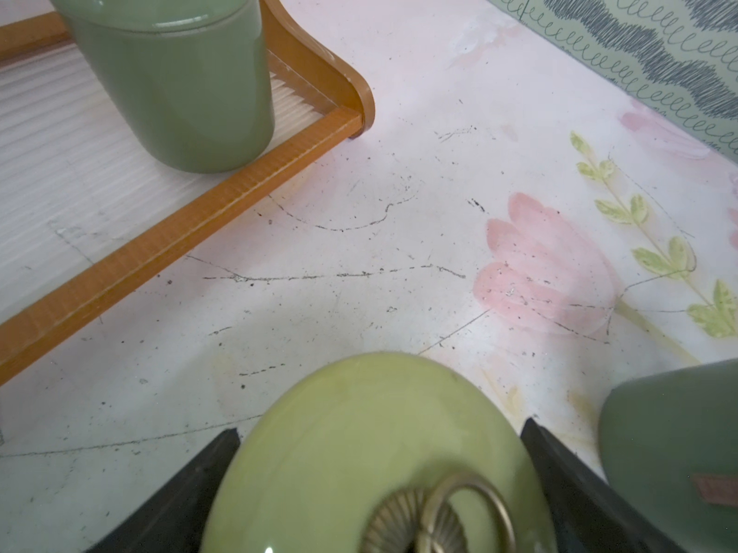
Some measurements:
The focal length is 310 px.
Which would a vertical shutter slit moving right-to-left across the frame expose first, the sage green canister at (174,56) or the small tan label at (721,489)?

The small tan label.

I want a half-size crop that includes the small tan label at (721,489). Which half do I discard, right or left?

Left.

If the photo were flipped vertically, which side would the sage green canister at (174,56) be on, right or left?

Left.

